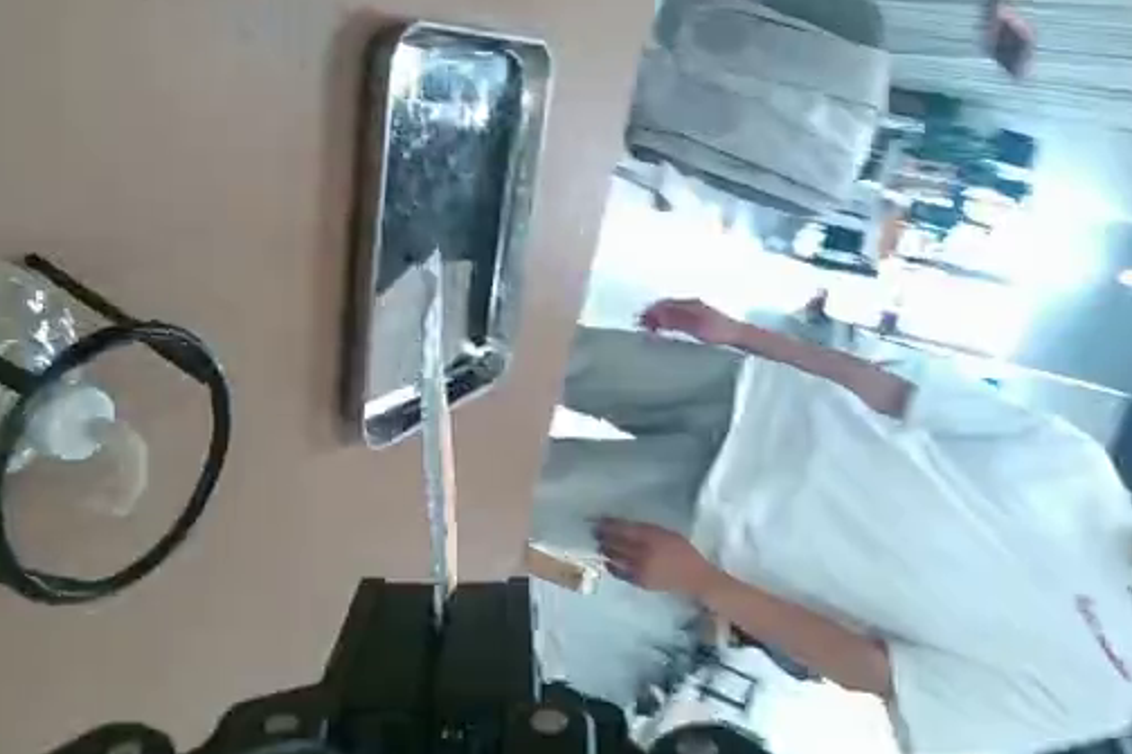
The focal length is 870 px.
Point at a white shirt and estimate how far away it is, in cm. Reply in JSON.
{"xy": [966, 532], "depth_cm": 104.8}
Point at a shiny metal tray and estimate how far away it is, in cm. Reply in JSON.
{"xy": [455, 93], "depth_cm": 57.4}
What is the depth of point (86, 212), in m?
0.35
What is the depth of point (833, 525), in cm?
108.4
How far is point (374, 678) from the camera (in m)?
0.11
